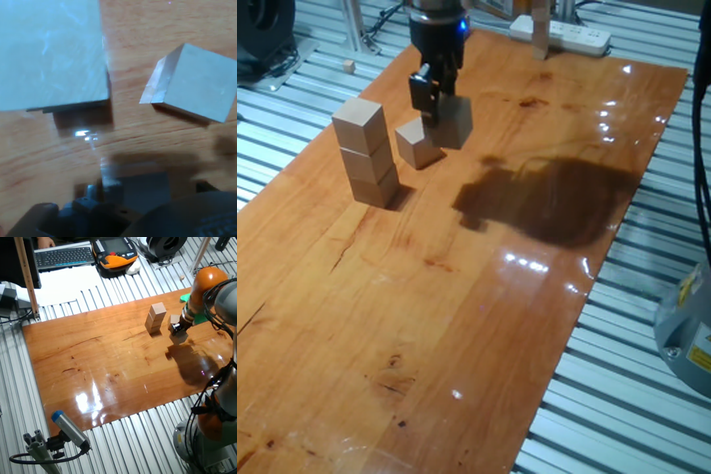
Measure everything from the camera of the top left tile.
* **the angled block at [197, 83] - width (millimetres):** 59
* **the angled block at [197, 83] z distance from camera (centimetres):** 26.9
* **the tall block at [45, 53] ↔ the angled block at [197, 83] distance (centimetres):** 16.6
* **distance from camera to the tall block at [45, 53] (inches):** 6.0
